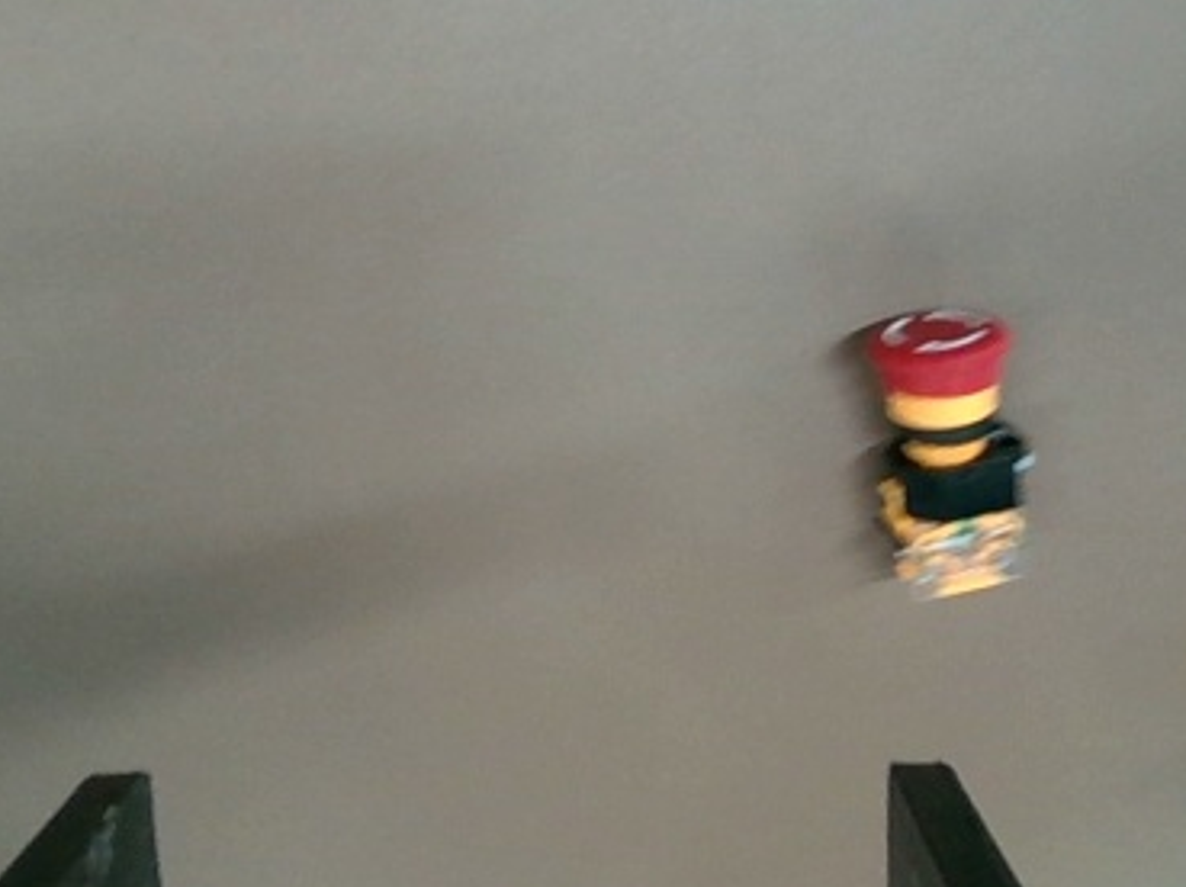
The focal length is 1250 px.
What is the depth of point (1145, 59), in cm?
35.6
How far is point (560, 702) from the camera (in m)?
0.38
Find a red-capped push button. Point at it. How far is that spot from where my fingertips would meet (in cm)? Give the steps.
Where the fingertips would meet: at (522, 789), depth: about 16.4 cm
Red-capped push button: at (943, 355), depth: about 33.6 cm
Forward = object depth - fingertip depth = 33.6 - 16.4 = 17.2 cm
Right of the fingertips: about 10.2 cm
Down from the fingertips: about -5.5 cm
Distance = sqrt(forward^2 + right^2 + down^2) = sqrt(17.2^2 + 10.2^2 + (-5.5)^2) = 20.7 cm
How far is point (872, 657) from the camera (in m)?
0.39
